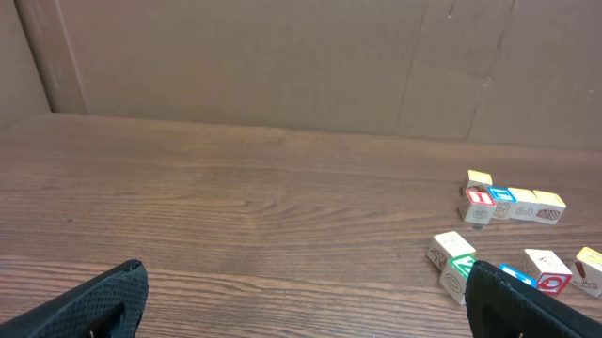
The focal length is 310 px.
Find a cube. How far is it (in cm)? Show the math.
Pixel: (450, 245)
Opposite edges: (429, 257), (464, 240)
Size in the image = √((464 - 429)² + (257 - 240)²) = 39 px
Real size ≈ 4.0 cm
Distance from the camera = focal length · real size / size in the image = 310 · 4.0 / 39 = 31.8 cm
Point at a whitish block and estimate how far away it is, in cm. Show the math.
Pixel: (552, 207)
Opposite edges: (549, 192), (549, 223)
Size in the image = 223 - 192 = 31 px
Real size ≈ 4.1 cm
Distance from the camera = focal length · real size / size in the image = 310 · 4.1 / 31 = 41.0 cm
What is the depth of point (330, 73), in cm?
56.3
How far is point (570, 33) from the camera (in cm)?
51.4
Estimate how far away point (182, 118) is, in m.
0.625
